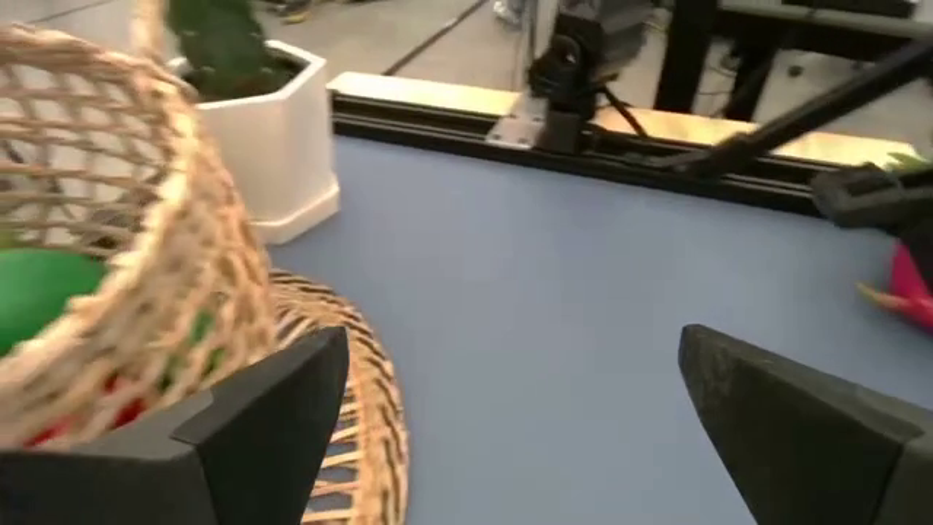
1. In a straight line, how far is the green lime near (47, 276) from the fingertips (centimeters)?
The fingertips are 25.8 cm from the green lime near (47, 276).
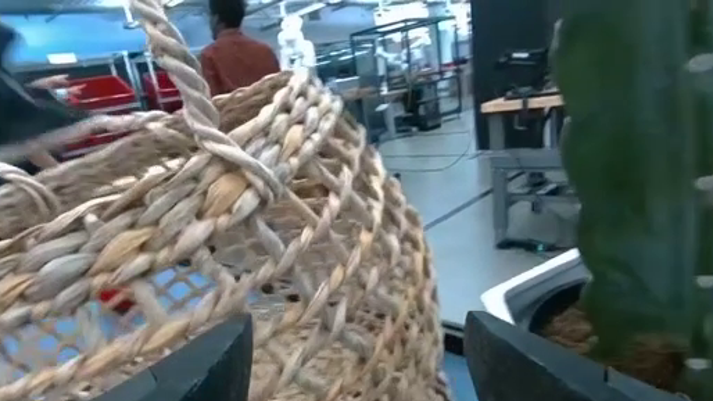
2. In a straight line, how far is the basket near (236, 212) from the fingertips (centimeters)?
The fingertips are 6.9 cm from the basket near (236, 212).
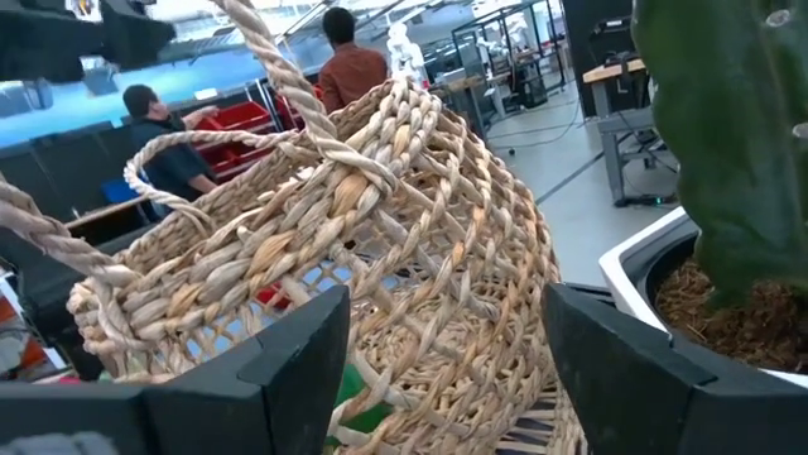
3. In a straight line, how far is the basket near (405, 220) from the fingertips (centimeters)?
The fingertips are 7.0 cm from the basket near (405, 220).
